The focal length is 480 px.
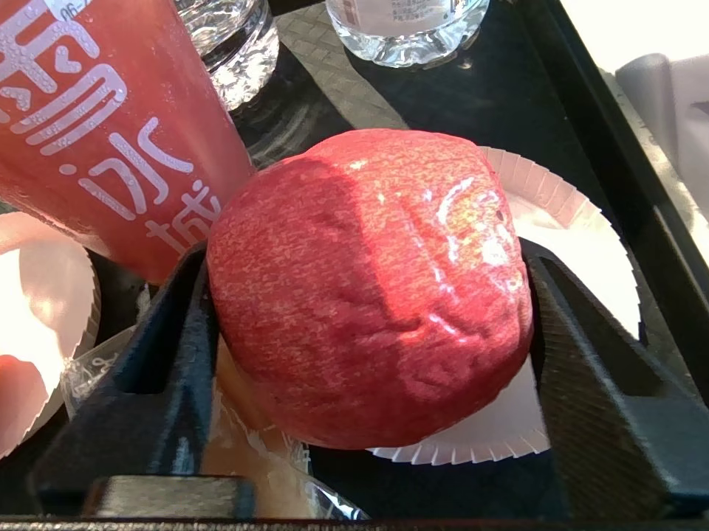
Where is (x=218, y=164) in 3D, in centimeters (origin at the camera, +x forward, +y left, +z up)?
(14.2, 4.1, 3.0)

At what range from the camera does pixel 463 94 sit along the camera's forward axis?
0.663 ft

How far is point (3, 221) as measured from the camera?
0.207m

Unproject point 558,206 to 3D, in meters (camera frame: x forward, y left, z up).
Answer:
(0.164, -0.068, 0.020)

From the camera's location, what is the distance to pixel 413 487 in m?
0.141

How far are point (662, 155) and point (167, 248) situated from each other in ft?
0.552

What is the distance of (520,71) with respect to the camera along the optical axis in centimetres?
20.2

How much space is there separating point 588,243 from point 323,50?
0.496 feet

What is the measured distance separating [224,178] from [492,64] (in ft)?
0.424

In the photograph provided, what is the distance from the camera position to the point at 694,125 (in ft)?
0.503

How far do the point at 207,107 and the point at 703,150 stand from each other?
0.150m

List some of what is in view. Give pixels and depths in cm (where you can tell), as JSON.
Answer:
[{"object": "black tray", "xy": [603, 126], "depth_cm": 17.4}, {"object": "white paper liner", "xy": [583, 244], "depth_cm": 15.7}, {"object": "red apple", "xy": [374, 287]}, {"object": "red bottle", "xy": [71, 119]}]

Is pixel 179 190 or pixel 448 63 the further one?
pixel 448 63

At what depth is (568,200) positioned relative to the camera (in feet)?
0.537

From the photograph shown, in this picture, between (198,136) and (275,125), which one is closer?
(198,136)

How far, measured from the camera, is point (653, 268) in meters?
0.157

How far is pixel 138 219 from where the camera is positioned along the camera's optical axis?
131mm
